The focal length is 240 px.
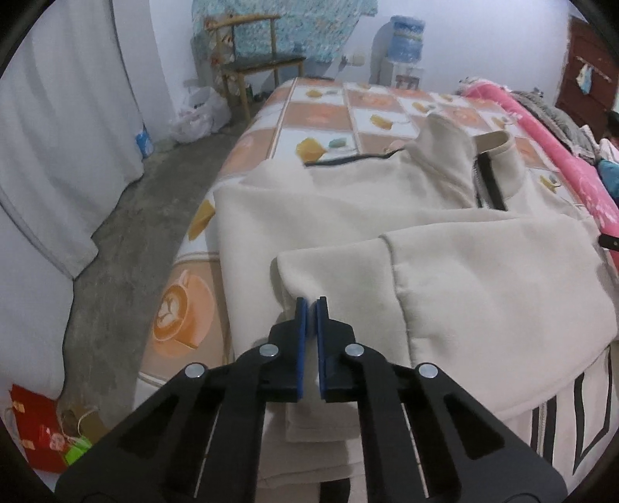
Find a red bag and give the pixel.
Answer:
[35,425]

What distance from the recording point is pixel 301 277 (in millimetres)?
129

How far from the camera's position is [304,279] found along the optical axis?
0.128 metres

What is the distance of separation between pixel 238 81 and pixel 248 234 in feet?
3.944

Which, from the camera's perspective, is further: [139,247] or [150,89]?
[150,89]

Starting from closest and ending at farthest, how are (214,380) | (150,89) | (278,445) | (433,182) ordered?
(214,380), (278,445), (433,182), (150,89)

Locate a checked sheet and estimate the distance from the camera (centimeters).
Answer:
[320, 112], 30.7 centimeters

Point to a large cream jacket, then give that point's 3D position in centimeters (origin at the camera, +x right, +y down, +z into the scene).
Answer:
[387, 216], at (5.4, -2.2, 16.3)

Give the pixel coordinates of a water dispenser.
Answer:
(404, 46)

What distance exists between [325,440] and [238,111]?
1675 millimetres

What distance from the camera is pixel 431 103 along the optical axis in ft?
1.226

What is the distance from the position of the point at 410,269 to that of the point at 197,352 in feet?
0.461

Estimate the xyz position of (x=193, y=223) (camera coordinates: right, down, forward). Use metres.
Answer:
(-0.106, -0.021, 0.195)

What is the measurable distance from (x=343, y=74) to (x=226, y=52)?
2.993 feet

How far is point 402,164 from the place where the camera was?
210 mm

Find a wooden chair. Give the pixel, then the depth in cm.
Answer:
(255, 58), 107.3 cm

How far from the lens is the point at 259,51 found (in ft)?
4.136

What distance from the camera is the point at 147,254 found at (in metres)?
0.755

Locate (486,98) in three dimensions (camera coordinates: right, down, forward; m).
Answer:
(0.498, -0.425, 0.436)

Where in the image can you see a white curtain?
(69,115)

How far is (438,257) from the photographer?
5.42 inches

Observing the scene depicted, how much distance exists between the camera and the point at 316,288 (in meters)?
0.127

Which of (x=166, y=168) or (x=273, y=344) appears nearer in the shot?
(x=273, y=344)
